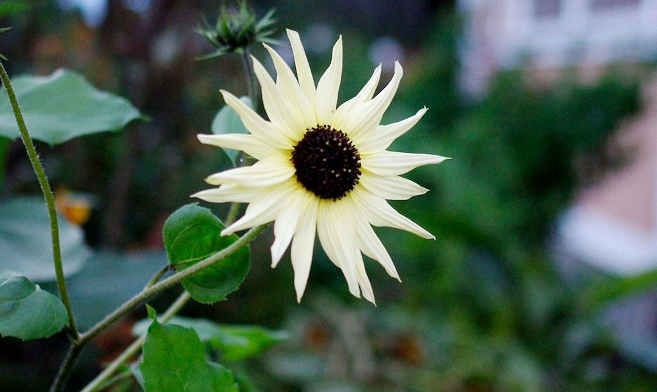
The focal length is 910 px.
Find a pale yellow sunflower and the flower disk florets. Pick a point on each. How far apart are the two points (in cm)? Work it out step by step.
Pale yellow sunflower: pixel (320, 167), depth ≈ 32.9 cm
Flower disk florets: pixel (326, 163), depth ≈ 32.4 cm
Gap in the image plane ≈ 0.3 cm
Depth gap = 32.9 - 32.4 = 0.5 cm
Straight-line distance = √(gap in the image plane² + depth gap²) = √(0.3² + 0.5²) = 0.6 cm
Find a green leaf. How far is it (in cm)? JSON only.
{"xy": [226, 336], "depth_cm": 40.1}
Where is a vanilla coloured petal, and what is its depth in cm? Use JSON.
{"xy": [304, 246], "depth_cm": 31.4}
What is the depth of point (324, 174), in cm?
32.8
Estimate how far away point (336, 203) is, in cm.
33.0
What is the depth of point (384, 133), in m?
0.333
